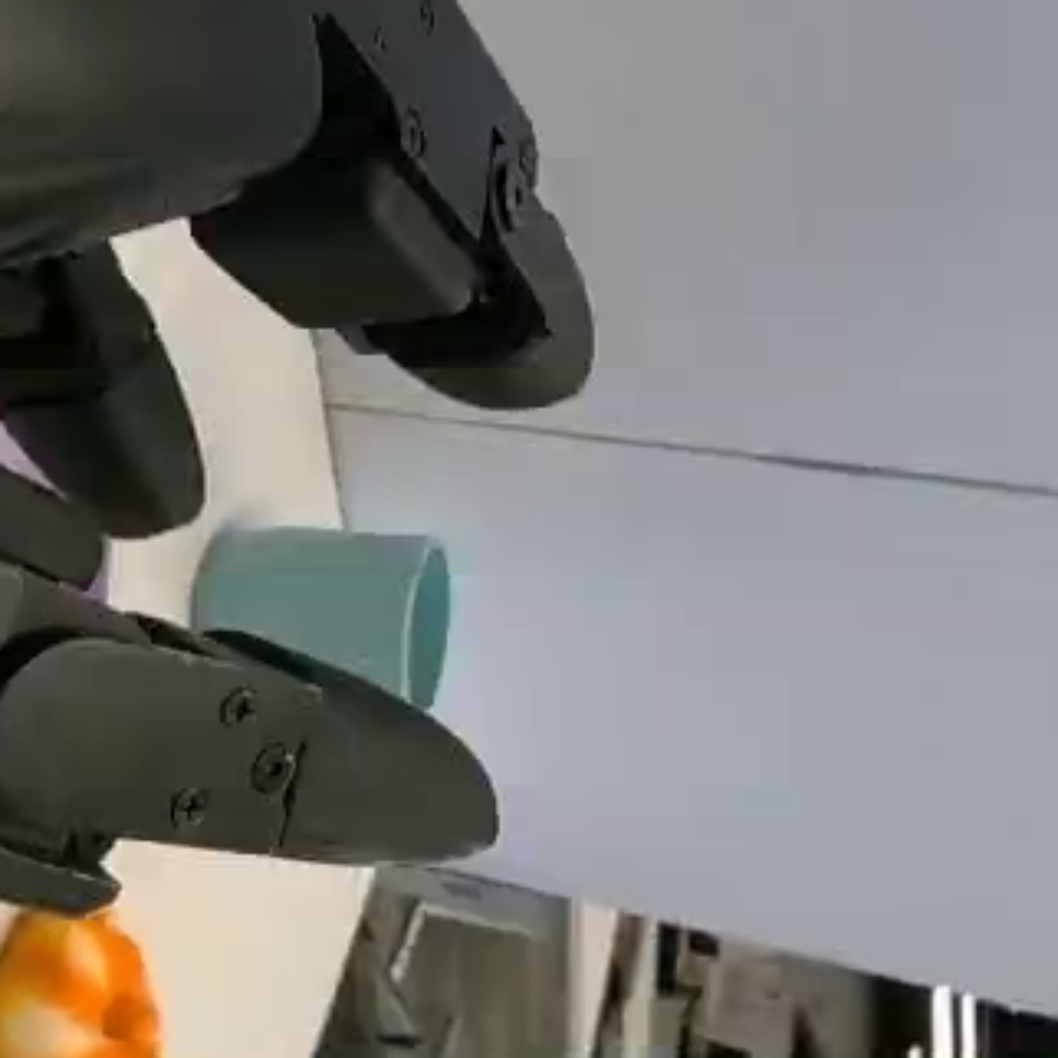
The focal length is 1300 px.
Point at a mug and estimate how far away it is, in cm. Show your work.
Pixel: (326, 612)
Opposite edges: (208, 545), (446, 630)
Size in the image = √((446 - 208)² + (630 - 545)²) = 253 px
Real size ≈ 11.4 cm
Depth = focal length × real size / size in the image = 1300 × 11.4 / 253 = 58.6 cm
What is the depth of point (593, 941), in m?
1.629
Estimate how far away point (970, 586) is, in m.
0.592
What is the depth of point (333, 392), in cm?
68.5
